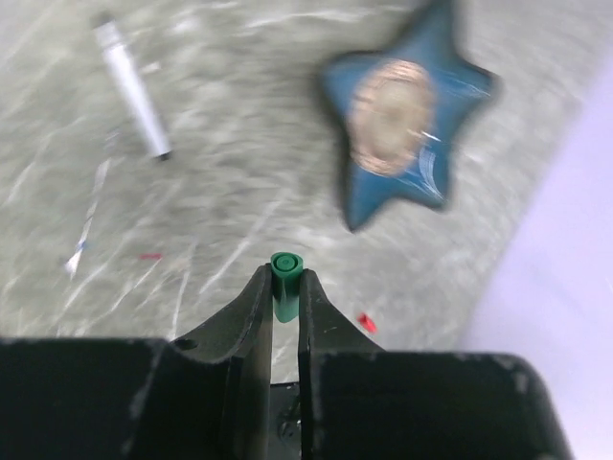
depth of the small green plastic cap at column 285, row 265
Measure in mm. Roughly is fine. Number only. -> 141
Which is more close to camera, the spot at pixel column 445, row 164 or the spot at pixel column 556, row 203? -> spot at pixel column 445, row 164
Between the small green plastic cap at column 285, row 265 and the spot at pixel column 556, row 203, how far is it in mm? Roughly is fine. Number only. -> 645
How big is the depth gap between the spot at pixel column 571, row 434 and the spot at pixel column 181, row 315 in mm? Roughly is fine. Number only. -> 242
How far is the spot at pixel column 535, row 103 from where the picture was taken in mm? Roughly is fine. Number only. -> 508
Need the farther of the spot at pixel column 607, row 265 and the spot at pixel column 437, row 135 from the camera. -> spot at pixel column 607, row 265
How far do you reckon the spot at pixel column 607, row 265 is from the spot at pixel column 535, row 103 in mm? Roughly is fine. Number only. -> 269
